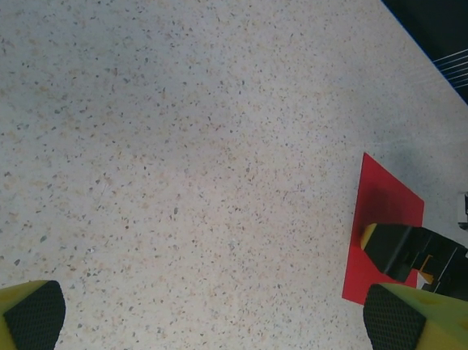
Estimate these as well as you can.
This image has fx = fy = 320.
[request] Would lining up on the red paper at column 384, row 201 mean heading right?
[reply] Yes
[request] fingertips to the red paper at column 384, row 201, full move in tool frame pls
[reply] Right: 238 mm, down: 151 mm, forward: 314 mm
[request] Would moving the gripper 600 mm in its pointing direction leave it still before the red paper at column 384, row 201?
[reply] No
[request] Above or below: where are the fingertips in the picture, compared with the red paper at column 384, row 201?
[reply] Below
